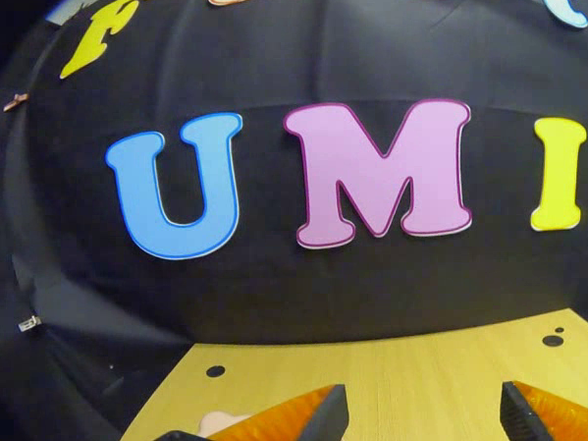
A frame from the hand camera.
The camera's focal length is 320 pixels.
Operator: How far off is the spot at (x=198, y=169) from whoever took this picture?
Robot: 25.1 in
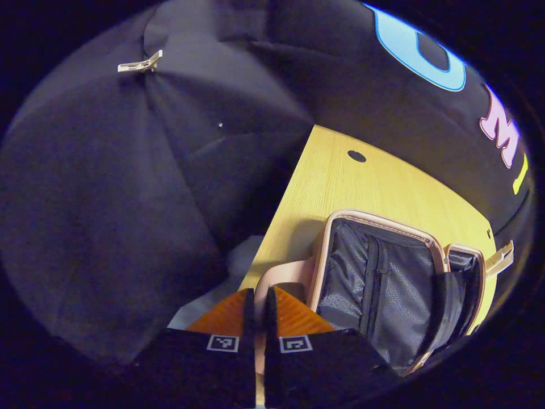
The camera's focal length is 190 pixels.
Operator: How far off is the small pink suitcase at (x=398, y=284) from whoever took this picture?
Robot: 6.9 in
